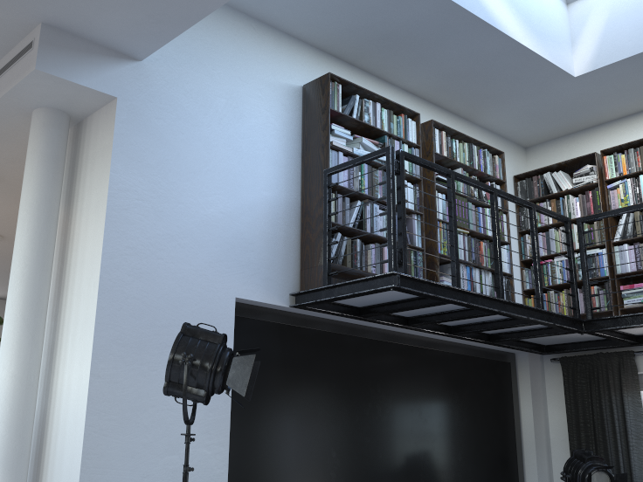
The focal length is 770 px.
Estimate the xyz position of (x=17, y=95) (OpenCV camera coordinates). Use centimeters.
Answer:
(-187, -89, 465)

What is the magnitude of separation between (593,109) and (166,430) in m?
4.86

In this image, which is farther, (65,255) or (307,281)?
(307,281)

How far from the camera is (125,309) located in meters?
4.44

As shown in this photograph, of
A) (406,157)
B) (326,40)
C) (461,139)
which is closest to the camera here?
(406,157)

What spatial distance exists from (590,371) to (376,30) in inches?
140

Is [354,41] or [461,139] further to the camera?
[461,139]

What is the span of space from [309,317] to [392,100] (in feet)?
7.00

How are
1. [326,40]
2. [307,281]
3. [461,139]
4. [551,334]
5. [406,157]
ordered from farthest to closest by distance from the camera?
[461,139]
[551,334]
[326,40]
[307,281]
[406,157]

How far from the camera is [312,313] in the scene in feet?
18.2

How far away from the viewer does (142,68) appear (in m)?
4.85

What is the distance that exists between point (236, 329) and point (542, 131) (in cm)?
402

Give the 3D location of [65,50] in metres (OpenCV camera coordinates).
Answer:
(-1.52, -1.13, 4.48)

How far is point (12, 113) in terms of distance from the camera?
4902mm

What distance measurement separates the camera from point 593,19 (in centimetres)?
650

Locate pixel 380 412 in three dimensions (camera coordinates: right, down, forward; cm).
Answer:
(44, 129, 592)

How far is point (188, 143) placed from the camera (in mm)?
4987

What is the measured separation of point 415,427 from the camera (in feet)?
20.2

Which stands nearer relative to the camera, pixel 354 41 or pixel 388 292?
pixel 388 292

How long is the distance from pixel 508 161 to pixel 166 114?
13.1ft

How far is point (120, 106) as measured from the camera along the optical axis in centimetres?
468

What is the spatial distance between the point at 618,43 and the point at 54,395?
500 cm

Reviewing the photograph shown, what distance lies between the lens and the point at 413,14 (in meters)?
5.60
